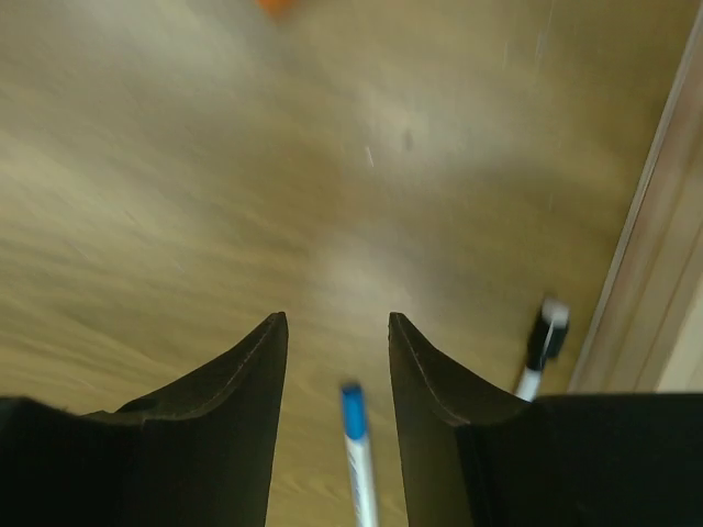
The distance between the lens and the blue-capped pen seen at (357, 461) is 10 inches.
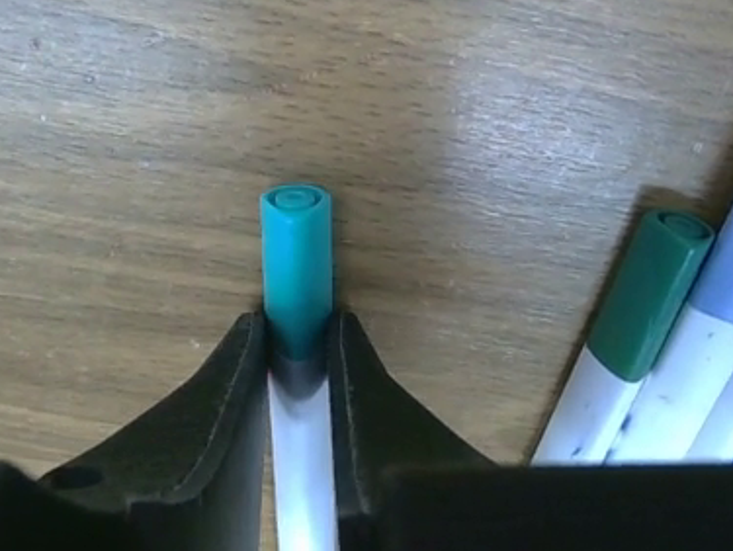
The distance between the lens and pixel (147, 401) is 6 inches.
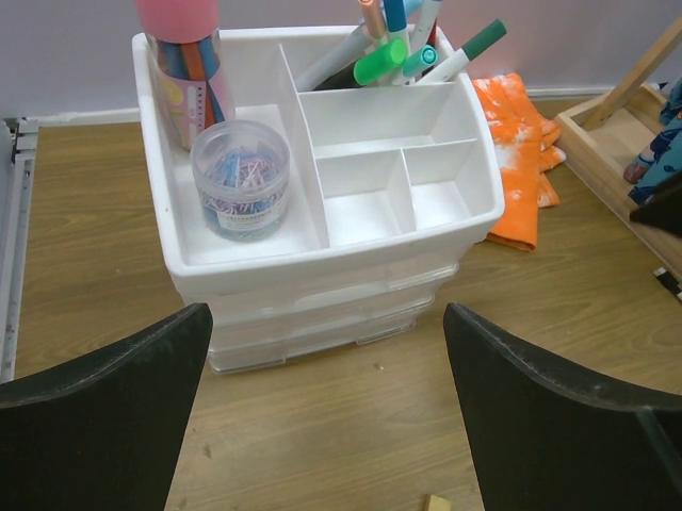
The distance between the lens and pixel (563, 394) is 3 inches.
